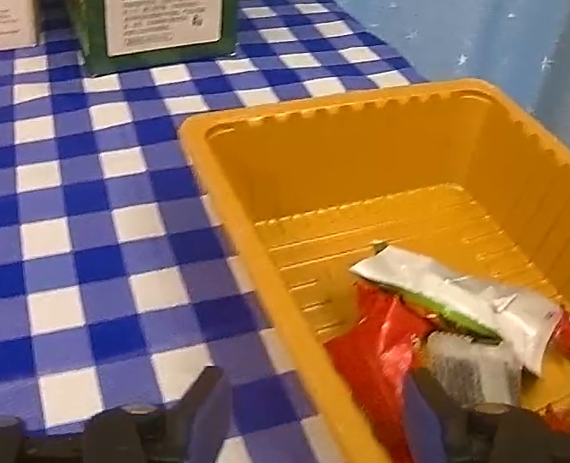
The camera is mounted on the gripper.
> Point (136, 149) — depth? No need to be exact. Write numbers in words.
Forty-two centimetres
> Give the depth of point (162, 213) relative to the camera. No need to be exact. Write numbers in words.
Thirty-eight centimetres
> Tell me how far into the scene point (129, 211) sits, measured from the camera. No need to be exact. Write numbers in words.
Thirty-eight centimetres
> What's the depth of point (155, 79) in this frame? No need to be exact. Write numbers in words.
Forty-nine centimetres
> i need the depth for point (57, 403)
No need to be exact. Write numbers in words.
Twenty-eight centimetres
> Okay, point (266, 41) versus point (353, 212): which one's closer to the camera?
Point (353, 212)
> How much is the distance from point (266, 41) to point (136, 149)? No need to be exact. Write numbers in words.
Twenty centimetres
